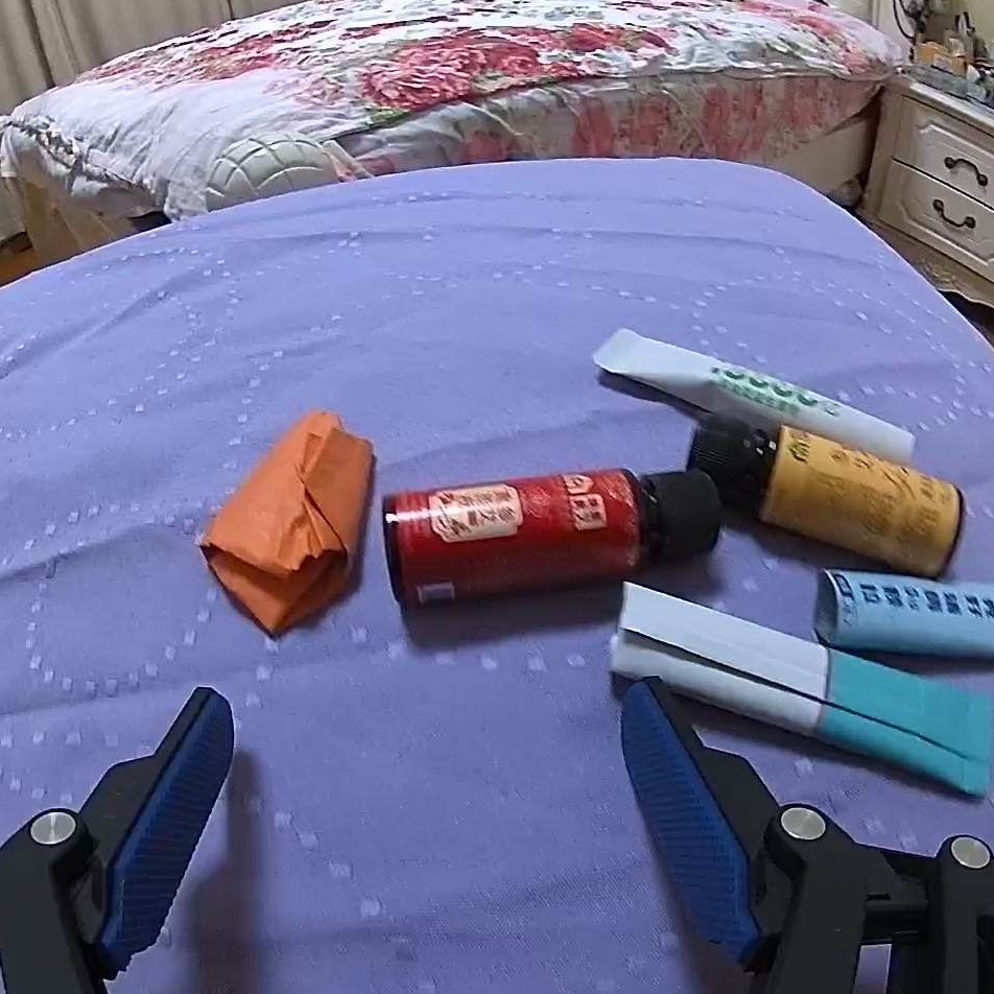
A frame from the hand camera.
The horizontal direction the red bottle must move in the image to reach the purple cloth located at column 104, row 417 is left.
Relative to the red bottle, the purple cloth located at column 104, row 417 in camera depth is farther.
